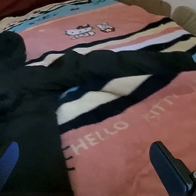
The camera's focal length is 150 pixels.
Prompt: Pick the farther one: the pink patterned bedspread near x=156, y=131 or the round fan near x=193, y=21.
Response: the round fan

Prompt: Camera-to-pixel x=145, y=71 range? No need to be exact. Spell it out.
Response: thirty-three centimetres

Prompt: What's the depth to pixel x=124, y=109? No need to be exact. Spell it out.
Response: thirty-two centimetres

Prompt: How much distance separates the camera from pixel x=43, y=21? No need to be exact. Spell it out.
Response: one hundred one centimetres

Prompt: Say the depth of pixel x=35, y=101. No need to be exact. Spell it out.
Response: thirty-three centimetres

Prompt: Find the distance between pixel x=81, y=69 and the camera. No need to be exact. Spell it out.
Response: thirty-four centimetres

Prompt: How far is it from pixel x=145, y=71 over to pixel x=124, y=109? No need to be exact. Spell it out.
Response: ten centimetres

